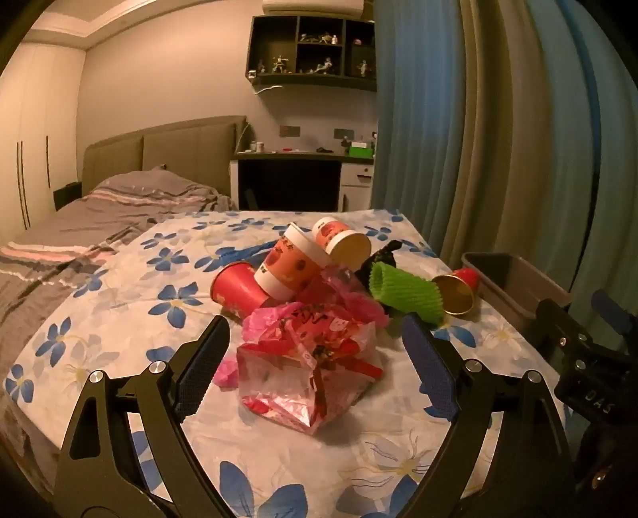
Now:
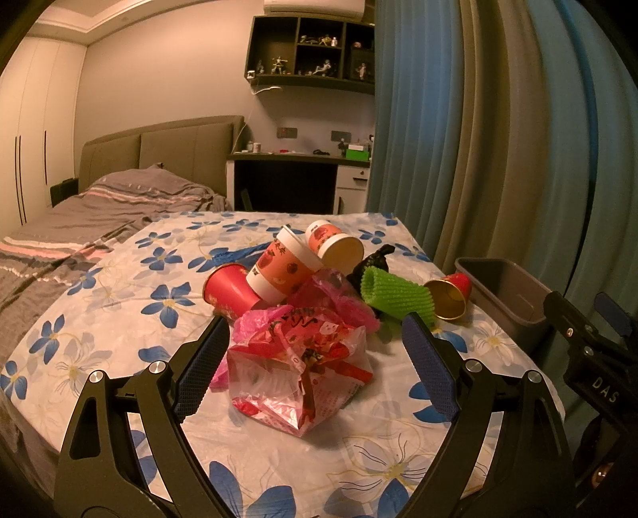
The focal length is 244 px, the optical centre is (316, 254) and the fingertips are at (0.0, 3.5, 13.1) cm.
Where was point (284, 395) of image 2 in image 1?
[295, 393]
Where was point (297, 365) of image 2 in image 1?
[309, 361]
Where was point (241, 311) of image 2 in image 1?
[249, 309]
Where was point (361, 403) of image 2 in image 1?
[372, 399]
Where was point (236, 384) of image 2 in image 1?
[246, 382]
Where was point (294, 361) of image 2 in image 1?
[306, 357]
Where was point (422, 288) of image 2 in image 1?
[430, 283]
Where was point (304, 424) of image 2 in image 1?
[316, 422]
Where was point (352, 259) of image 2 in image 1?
[359, 255]
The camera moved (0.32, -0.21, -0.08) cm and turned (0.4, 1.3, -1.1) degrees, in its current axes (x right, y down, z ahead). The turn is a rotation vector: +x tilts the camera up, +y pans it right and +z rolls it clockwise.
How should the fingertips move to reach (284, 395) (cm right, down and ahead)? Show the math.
Same point in image 1: (295, 393)
Lens distortion: too large to triangulate
Estimated depth ≈ 18.1 cm
Right of the camera ≈ -2.7 cm
Down from the camera ≈ 12.1 cm
Offset = (right, down, depth) - fingertips = (-2.7, 12.1, 18.1) - (0.0, 3.5, 13.1) = (-2.7, 8.6, 5.0) cm
Between the fingers? no
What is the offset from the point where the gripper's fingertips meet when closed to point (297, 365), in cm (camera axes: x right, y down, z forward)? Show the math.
Same point in image 1: (309, 361)
Lens distortion: small
Without the rotation = (309, 361) rotated by (-0.4, -1.3, 1.1) degrees = (301, 363)
Shift in x = 301 - 297 = 4 px, too small to triangulate
Estimated depth ≈ 15.9 cm
Right of the camera ≈ -1.3 cm
Down from the camera ≈ 7.9 cm
Offset = (right, down, depth) - fingertips = (-1.3, 7.9, 15.9) - (0.0, 3.5, 13.1) = (-1.3, 4.4, 2.8) cm
Between the fingers? no
